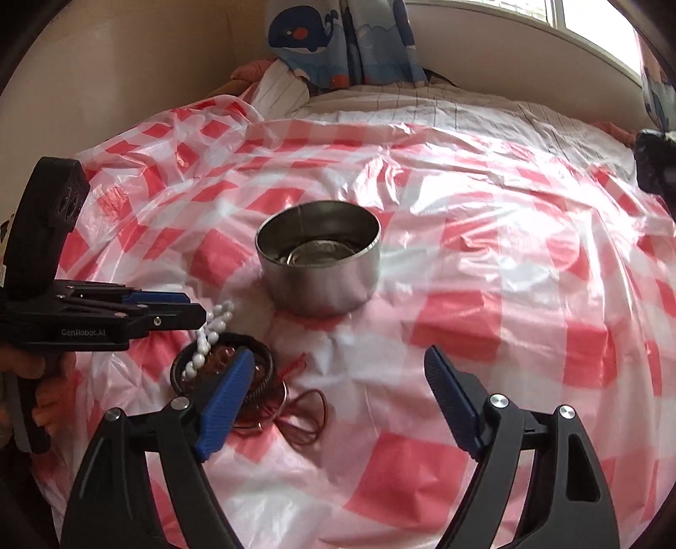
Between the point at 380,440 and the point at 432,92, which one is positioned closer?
the point at 380,440

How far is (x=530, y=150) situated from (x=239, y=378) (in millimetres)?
598

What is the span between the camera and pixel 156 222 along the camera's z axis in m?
0.305

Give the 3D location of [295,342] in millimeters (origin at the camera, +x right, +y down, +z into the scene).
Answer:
(-30, 41, 177)

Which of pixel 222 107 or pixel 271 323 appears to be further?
pixel 222 107

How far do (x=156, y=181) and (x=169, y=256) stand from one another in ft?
0.839

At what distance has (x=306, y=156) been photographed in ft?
1.295

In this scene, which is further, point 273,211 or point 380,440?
point 273,211

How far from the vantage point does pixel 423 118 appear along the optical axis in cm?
51.7

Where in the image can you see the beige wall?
(126,63)

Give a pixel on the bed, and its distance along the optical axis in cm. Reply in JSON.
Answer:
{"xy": [422, 110], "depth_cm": 53.7}

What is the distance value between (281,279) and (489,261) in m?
0.167

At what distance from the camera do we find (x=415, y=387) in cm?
13.7

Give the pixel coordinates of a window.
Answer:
(592, 25)

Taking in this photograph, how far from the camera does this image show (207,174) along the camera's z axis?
0.447m

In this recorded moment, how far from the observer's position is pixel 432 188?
11.23 inches

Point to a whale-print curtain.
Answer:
(338, 42)

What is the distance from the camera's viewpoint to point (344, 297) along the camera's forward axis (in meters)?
0.184

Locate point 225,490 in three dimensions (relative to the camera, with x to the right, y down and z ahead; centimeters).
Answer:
(-6.3, 11.6, 10.0)

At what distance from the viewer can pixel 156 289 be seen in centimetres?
21.8

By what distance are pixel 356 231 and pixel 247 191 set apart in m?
0.186
